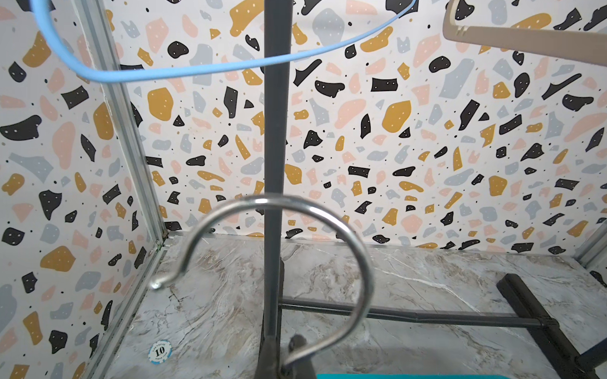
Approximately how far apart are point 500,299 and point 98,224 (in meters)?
0.911

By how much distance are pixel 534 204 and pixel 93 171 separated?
1000 mm

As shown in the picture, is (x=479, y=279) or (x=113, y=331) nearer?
(x=113, y=331)

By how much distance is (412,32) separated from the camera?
485mm

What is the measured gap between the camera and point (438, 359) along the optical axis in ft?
1.660

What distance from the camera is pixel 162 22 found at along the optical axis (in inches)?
16.93

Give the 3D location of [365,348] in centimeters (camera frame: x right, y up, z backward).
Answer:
(11.9, -29.1, -50.2)

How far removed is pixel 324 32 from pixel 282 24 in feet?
1.131

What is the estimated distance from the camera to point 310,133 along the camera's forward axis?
563mm

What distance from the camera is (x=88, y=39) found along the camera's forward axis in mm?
423

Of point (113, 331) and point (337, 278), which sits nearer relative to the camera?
point (113, 331)

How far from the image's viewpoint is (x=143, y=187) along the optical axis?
580 mm

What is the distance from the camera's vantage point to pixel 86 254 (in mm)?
469

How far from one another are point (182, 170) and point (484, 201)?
2.384 feet

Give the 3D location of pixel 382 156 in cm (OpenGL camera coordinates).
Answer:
(17.3, 6.8, -60.0)

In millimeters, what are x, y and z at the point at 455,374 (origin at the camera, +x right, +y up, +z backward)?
(280, -321, -490)

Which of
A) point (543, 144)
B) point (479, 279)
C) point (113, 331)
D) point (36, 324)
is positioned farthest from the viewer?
point (479, 279)

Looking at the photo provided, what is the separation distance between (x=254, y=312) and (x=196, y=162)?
0.332 m

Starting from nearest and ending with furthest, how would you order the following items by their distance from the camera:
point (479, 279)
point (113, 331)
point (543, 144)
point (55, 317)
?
point (55, 317) < point (113, 331) < point (543, 144) < point (479, 279)

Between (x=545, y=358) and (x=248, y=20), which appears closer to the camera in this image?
(x=248, y=20)

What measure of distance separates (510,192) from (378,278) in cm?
36.5

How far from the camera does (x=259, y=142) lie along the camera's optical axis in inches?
22.05

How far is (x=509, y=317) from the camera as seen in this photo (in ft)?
1.846
